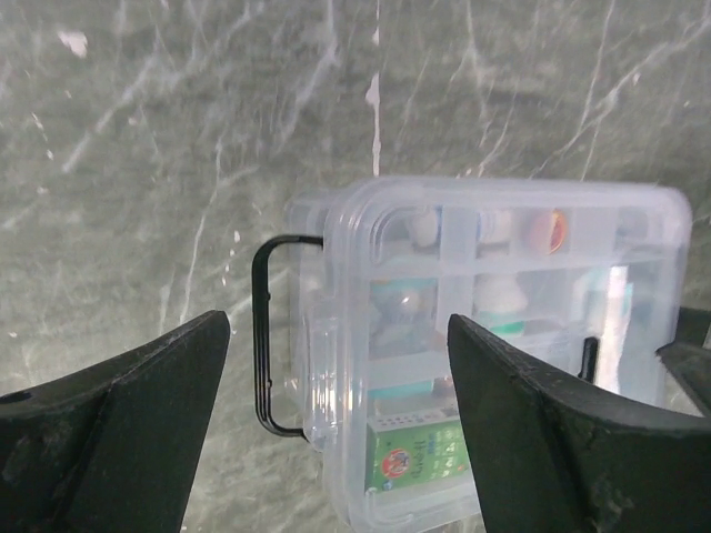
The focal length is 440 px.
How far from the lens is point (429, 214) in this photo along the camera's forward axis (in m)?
0.188

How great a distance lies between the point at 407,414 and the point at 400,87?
0.223 meters

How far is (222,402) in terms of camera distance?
0.981 ft

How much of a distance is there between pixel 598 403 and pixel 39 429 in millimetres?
88

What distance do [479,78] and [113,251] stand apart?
0.930ft

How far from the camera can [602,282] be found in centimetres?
23.8

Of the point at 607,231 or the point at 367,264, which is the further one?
the point at 607,231

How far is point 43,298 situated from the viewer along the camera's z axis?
24.9 centimetres

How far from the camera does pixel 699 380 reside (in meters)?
0.241

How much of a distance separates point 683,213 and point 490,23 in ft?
0.632

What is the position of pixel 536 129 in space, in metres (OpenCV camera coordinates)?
(0.150, -0.116, 0.358)

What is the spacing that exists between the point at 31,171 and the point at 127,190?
4.8 centimetres

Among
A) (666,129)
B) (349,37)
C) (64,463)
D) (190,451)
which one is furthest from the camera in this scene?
(666,129)

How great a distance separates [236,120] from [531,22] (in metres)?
0.246

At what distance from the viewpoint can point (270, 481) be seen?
1.061 ft

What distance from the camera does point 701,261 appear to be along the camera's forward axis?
47.3 cm

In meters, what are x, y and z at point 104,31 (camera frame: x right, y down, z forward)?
(-0.138, -0.131, 0.237)

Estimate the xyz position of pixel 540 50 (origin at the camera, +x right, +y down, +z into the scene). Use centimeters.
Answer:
(14.9, -17.6, 34.6)

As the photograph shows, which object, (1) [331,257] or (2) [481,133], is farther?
(2) [481,133]

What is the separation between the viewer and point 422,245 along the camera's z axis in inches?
7.45

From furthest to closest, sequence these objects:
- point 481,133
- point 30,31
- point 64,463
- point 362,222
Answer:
point 481,133 → point 30,31 → point 362,222 → point 64,463

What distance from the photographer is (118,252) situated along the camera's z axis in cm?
25.9

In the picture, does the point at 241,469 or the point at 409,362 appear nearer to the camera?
the point at 409,362
